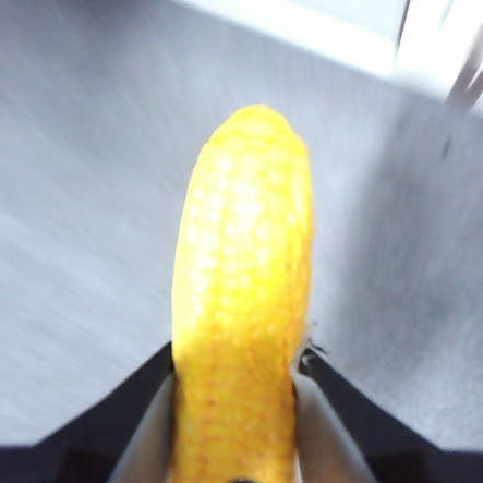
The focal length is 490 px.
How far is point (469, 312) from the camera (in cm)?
23.8
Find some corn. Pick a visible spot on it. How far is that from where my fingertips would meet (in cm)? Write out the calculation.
Where the fingertips would meet: at (236, 354), depth: about 13.4 cm
Corn: at (241, 284), depth: about 10.4 cm
Forward = object depth - fingertip depth = 10.4 - 13.4 = -3.0 cm
Right of the fingertips: about 0.1 cm
Down from the fingertips: about -2.1 cm
Total distance = sqrt(forward^2 + right^2 + down^2) = sqrt((-3.0)^2 + 0.1^2 + (-2.1)^2) = 3.7 cm
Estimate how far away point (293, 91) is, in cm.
26.5
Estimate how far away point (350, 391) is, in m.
0.101
